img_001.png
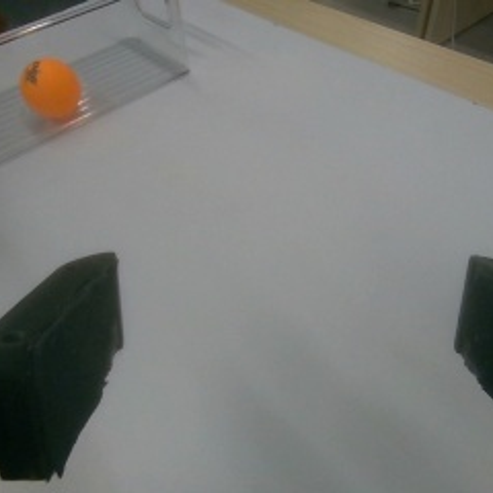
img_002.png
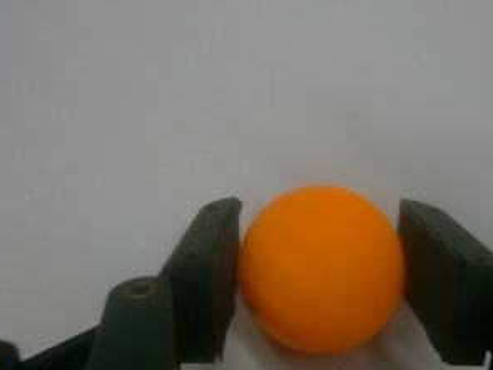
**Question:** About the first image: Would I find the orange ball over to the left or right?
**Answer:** left

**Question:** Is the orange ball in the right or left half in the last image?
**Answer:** right

